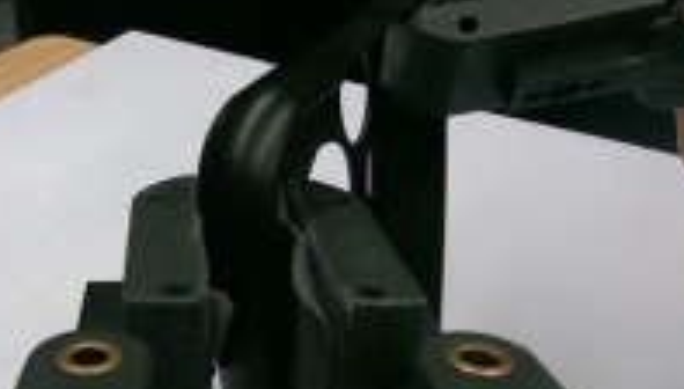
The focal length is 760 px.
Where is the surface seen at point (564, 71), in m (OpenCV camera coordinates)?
(0.035, -0.020, 0.136)

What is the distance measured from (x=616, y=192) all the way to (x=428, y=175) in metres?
0.331

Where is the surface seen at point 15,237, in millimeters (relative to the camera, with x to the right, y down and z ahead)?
(-166, 21, 364)

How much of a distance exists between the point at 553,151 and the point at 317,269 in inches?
16.64

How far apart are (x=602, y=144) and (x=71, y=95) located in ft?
1.123

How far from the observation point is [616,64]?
0.136 metres

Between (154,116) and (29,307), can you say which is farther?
(154,116)

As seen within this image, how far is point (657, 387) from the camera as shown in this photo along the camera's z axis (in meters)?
0.327

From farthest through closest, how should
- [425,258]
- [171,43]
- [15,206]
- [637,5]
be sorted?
1. [171,43]
2. [15,206]
3. [425,258]
4. [637,5]

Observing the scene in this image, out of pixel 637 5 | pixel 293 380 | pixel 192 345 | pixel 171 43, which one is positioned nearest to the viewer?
pixel 192 345

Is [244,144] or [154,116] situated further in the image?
[154,116]

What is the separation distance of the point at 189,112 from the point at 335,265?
426 mm

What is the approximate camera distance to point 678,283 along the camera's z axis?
388 mm

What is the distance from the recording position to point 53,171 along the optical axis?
419 millimetres

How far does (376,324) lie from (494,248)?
327mm

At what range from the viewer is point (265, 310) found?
0.329ft

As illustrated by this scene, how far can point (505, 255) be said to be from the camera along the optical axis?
394 millimetres

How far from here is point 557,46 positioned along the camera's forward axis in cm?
13.5

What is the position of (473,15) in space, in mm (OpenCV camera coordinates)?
(20, -29, 132)

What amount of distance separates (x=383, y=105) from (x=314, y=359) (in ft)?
0.216

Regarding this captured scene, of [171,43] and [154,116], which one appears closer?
[154,116]

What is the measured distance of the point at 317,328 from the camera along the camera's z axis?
0.283 feet

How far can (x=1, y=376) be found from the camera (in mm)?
282
